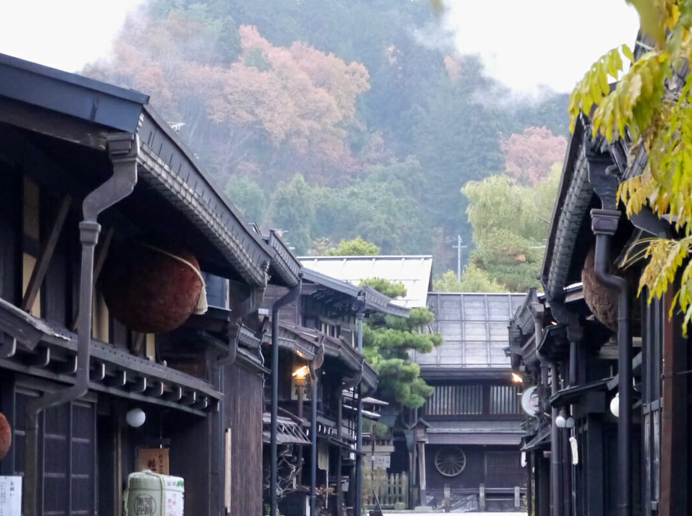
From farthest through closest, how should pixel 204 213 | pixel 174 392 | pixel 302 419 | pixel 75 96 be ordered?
pixel 302 419, pixel 174 392, pixel 204 213, pixel 75 96

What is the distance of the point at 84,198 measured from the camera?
17.9 m

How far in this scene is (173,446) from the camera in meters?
25.1

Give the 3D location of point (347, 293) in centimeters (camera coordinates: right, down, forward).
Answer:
(5, 99, 4716)

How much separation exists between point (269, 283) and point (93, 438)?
34.6 ft

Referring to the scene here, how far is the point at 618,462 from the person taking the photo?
16118mm

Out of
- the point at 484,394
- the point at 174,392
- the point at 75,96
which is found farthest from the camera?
the point at 484,394

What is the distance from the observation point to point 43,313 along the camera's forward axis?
61.0 feet

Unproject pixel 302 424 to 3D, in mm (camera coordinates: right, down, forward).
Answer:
(-977, 3767, 38308)

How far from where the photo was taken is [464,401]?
63881 millimetres

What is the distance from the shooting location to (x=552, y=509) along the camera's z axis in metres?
33.6

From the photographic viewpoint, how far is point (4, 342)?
1372 centimetres

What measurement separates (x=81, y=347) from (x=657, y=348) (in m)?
5.59

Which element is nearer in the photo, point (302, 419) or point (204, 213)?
point (204, 213)

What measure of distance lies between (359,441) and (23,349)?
32.5 meters

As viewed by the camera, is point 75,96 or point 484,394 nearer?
point 75,96

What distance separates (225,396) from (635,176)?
68.9 ft

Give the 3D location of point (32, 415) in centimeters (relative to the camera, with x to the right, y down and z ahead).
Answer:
(-290, 145, 1554)

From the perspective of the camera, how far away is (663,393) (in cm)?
1170

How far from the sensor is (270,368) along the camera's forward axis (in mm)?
35411

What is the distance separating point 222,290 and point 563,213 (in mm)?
11041

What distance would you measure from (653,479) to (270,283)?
1713 cm
